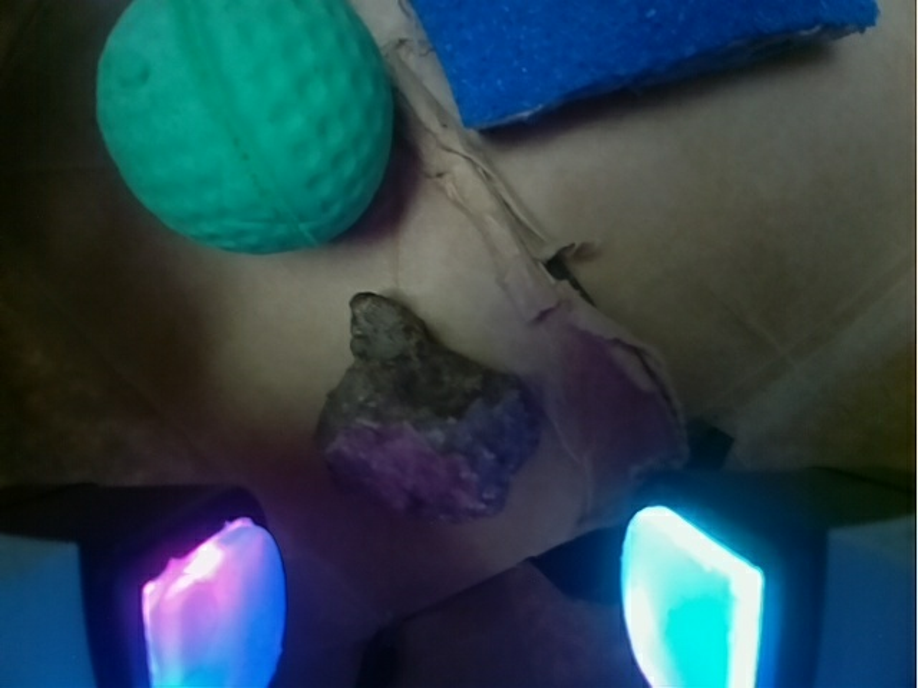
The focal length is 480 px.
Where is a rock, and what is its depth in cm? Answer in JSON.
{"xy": [428, 424], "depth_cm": 6.8}
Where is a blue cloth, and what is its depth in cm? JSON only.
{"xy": [631, 43], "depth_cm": 6.2}
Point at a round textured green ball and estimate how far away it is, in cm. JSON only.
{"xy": [245, 121], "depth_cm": 5.2}
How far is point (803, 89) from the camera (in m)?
0.079
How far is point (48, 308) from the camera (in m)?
0.100
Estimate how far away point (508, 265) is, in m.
0.080
